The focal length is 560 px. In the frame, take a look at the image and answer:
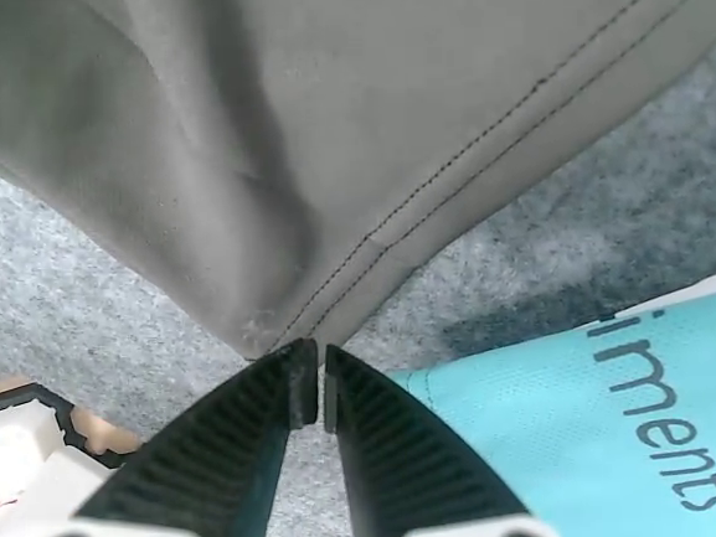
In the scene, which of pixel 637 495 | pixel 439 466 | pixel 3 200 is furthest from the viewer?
pixel 3 200

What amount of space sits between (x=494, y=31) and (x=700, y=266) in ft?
0.30

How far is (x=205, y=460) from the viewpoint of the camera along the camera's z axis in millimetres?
91

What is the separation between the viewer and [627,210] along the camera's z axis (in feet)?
0.51

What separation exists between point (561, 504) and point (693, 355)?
0.06 meters

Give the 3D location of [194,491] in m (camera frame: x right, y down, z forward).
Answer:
(-0.025, 0.034, 0.085)

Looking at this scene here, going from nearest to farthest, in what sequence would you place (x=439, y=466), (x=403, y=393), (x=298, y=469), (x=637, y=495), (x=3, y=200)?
(x=439, y=466)
(x=403, y=393)
(x=637, y=495)
(x=3, y=200)
(x=298, y=469)

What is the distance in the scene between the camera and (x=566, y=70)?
131mm

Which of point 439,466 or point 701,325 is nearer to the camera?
point 439,466

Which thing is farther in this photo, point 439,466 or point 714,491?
point 714,491

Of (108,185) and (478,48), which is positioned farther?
(108,185)

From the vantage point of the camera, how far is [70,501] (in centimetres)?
22.0

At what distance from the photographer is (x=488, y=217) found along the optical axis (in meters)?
0.15

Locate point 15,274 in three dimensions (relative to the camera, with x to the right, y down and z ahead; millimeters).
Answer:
(-125, 2, 206)

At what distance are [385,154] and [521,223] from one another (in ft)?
0.15

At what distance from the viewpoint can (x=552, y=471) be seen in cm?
15.6

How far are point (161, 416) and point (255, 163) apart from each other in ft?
0.43

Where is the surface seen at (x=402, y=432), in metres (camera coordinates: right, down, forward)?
(0.008, 0.030, 0.102)

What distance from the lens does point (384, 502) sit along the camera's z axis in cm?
8.6

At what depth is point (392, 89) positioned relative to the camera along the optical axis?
144 mm

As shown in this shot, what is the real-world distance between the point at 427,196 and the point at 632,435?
80 millimetres

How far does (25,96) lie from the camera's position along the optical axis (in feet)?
0.53

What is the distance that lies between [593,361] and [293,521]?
18.5 centimetres
